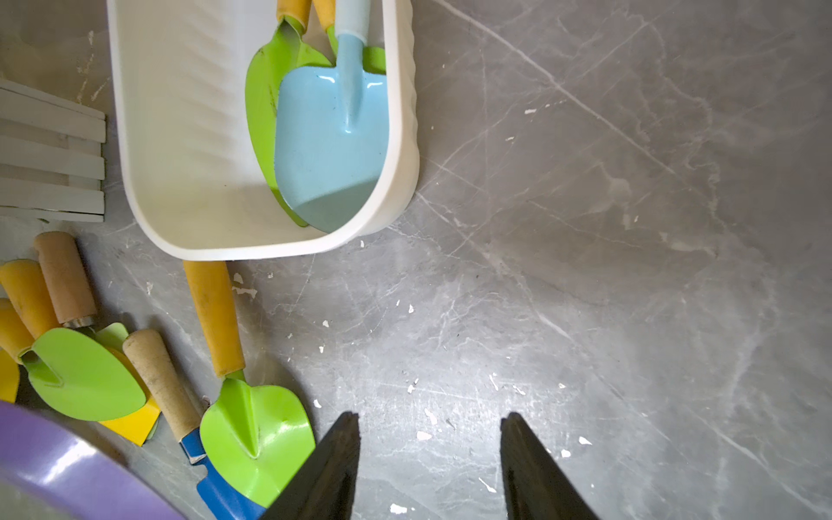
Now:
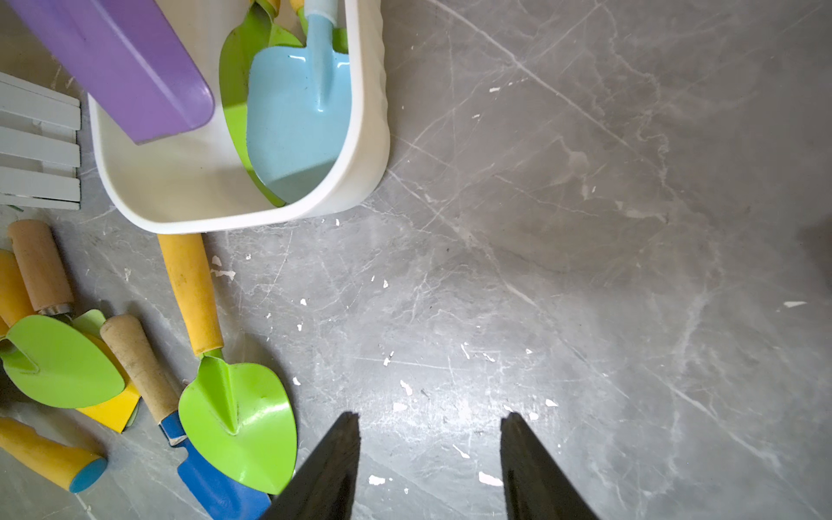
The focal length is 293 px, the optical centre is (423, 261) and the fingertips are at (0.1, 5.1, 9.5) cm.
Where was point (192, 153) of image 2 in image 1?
[215, 169]
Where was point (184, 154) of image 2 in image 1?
[208, 171]
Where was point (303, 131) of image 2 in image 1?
[330, 152]
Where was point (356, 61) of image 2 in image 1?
[394, 86]
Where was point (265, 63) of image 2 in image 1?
[295, 84]
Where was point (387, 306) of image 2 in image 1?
[412, 332]
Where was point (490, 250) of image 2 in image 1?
[522, 278]
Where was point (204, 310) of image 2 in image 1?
[226, 332]
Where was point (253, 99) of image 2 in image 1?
[281, 121]
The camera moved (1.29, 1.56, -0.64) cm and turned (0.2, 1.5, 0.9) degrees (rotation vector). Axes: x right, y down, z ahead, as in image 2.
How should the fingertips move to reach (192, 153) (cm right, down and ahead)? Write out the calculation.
Same point in image 1: (215, 169)
Lens distortion: small
Corrected for the turn = (215, 169) rotated by (-0.2, -1.5, -0.9) degrees = (202, 172)
Shift in y = 172 - 153 = 19 px
Pixels from centre = 172 - 261 = -89 px
Depth = (focal length * move down - pixels from centre * move ahead) / shift = (293 * 1.56 - (-89) * (-0.64)) / 19 = (457.08 - 56.96) / 19 = 400.12 / 19 = 21.1 cm
Right of the camera ≈ -16.8 cm
Down from the camera ≈ -7.3 cm
Offset = (right, down, depth) - fingertips = (-16.8, -7.3, 21.1) - (0.1, 5.1, 9.5) = (-16.9, -12.4, 11.6) cm
Would the fingertips close on that exact spot? no
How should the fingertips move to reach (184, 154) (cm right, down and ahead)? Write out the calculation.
Same point in image 1: (208, 171)
Lens distortion: small, but non-square pixels can throw off triangulation
Depth ≈ 19.9 cm
Right of the camera ≈ -16.3 cm
Down from the camera ≈ -6.8 cm
Offset = (right, down, depth) - fingertips = (-16.3, -6.8, 19.9) - (0.1, 5.1, 9.5) = (-16.4, -11.9, 10.4) cm
Would the fingertips close on that exact spot? no
